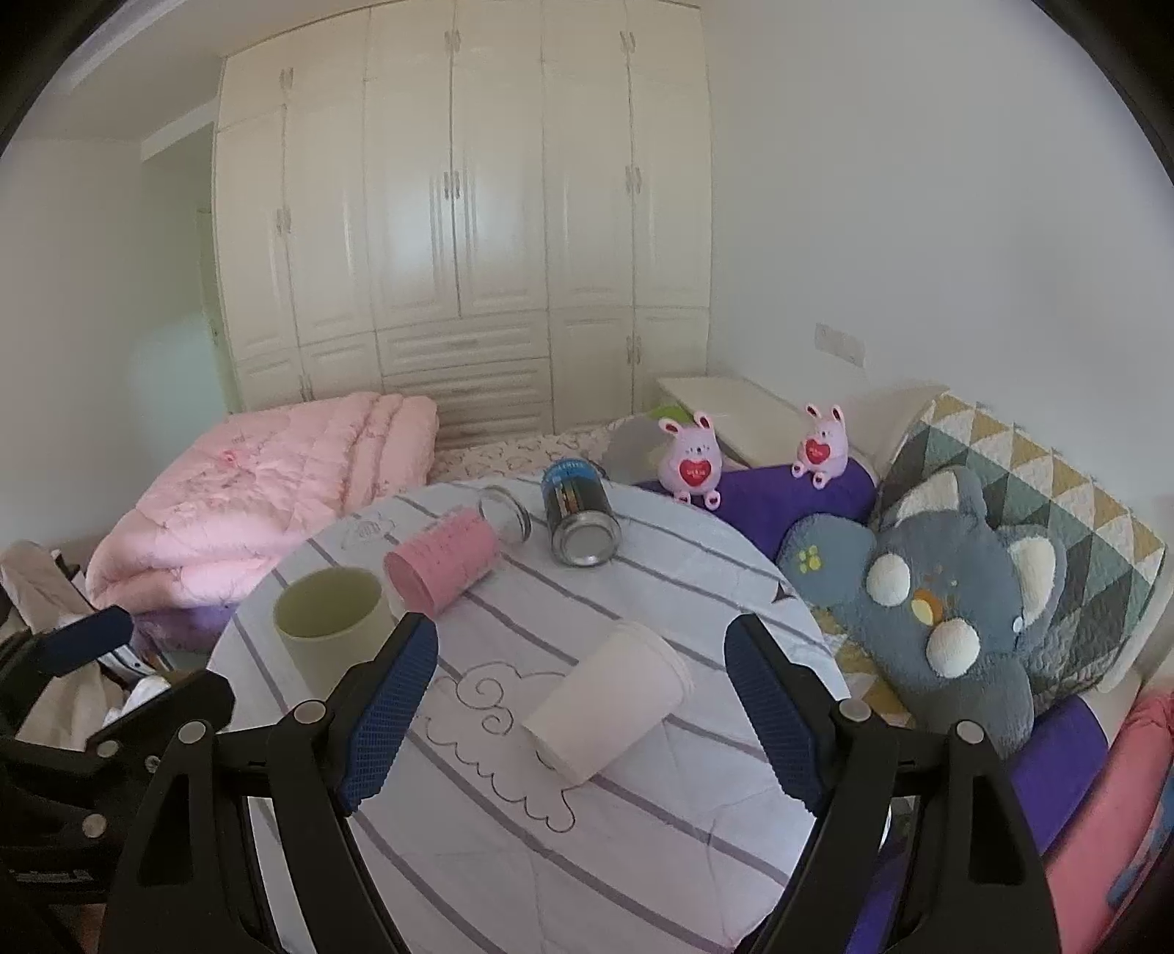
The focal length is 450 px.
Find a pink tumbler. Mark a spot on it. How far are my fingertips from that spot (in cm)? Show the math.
Where the fingertips would meet: pixel (581, 629), depth ≈ 12.9 cm
Pink tumbler: pixel (446, 558), depth ≈ 36.7 cm
Ahead = object depth - fingertip depth = 36.7 - 12.9 = 23.8 cm
Right of the fingertips ≈ -11.1 cm
Down from the fingertips ≈ 0.8 cm
Total distance = √(ahead² + right² + down²) = √(23.8² + (-11.1)² + 0.8²) = 26.3 cm
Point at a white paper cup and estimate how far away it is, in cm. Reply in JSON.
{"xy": [633, 680], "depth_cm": 25.2}
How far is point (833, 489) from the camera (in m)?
0.84
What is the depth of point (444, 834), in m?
0.21
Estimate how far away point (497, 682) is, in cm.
32.0
